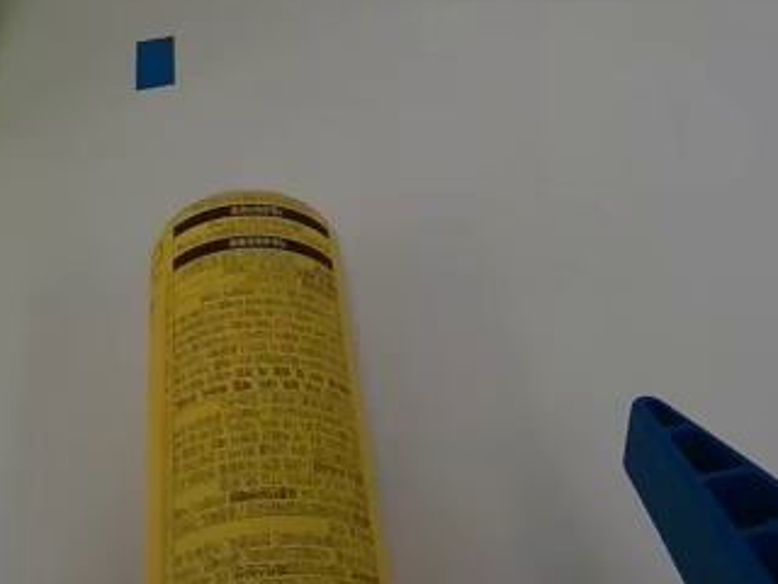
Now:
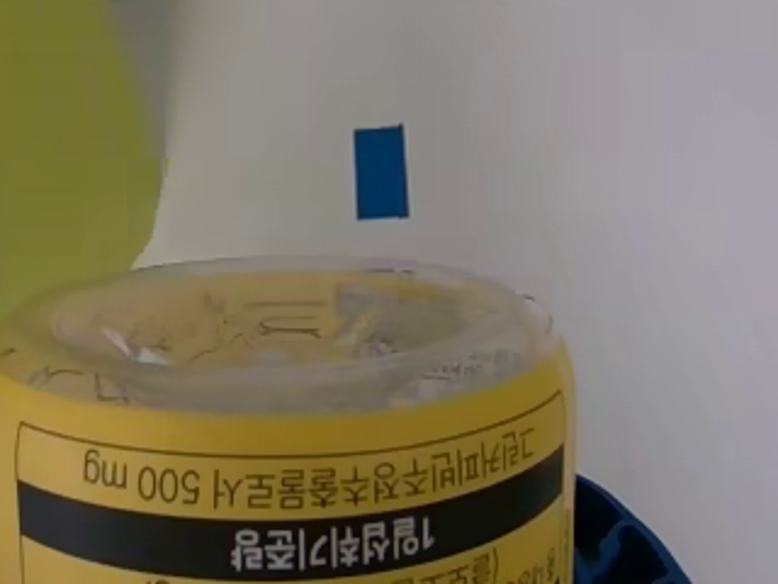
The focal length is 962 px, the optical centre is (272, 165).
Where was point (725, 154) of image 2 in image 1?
[402, 28]
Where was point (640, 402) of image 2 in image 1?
[339, 167]
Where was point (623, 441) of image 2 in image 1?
[326, 190]
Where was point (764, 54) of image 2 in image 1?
out of view
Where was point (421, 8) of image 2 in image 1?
out of view
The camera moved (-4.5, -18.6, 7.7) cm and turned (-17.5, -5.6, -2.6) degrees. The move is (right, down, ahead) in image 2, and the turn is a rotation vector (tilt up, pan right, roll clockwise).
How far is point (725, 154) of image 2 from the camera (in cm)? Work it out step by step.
Same point in image 1: (402, 28)
Lens distortion: small
Without the rotation = (402, 28) rotated by (17.5, 5.6, 2.6) degrees = (532, -293)
Shift in y = -293 − 154 = -447 px
Pixels from centre = -293 − 165 = -458 px
Depth = (focal length × move down − pixels from centre × move ahead) / shift = (962 × (-18.6) − (-458) × 7.7) / (-447) = (-17893.2 − (-3526.6)) / (-447) = -14366.6 / (-447) = 32.1 cm
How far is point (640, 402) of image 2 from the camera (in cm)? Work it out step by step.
Same point in image 1: (339, 167)
Lens distortion: small
Without the rotation = (339, 167) rotated by (17.5, 5.6, 2.6) degrees = (447, -133)
Shift in y = -133 − 402 = -535 px
Pixels from centre = -133 − 165 = -298 px
Depth = (focal length × move down − pixels from centre × move ahead) / shift = (962 × (-18.6) − (-298) × 7.7) / (-535) = (-17893.2 − (-2294.6)) / (-535) = -15598.6 / (-535) = 29.2 cm
